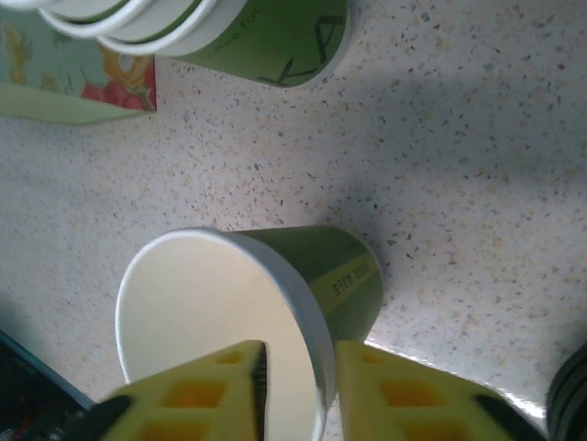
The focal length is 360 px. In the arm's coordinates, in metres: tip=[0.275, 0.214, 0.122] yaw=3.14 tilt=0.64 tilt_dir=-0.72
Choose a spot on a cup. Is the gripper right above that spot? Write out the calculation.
Cup: pixel (273, 43)
Spot straight below the gripper: (313, 347)
Gap right in the picture ≈ -0.036 m
Gap up in the picture ≈ 0.105 m
Picture right, in the arm's axes = (cos(yaw), sin(yaw)) = (cos(3.14), sin(3.14)) = (-1.000, 0.002)
Picture up, in the arm's axes = (-sin(yaw), cos(yaw)) = (-0.002, -1.000)
Move = gap right × picture right + gap up × picture up = -0.036 × (-1.000, 0.002) + 0.105 × (-0.002, -1.000) = (0.036, -0.105) m
Target = tip + move = (0.275, 0.214) + (0.036, -0.105) = (0.311, 0.109) m
Length of the move = √(0.036² + (-0.105)²) = 0.111 m
Lined up (within 0.02 m)? 0.111 ≥ 0.02, so no
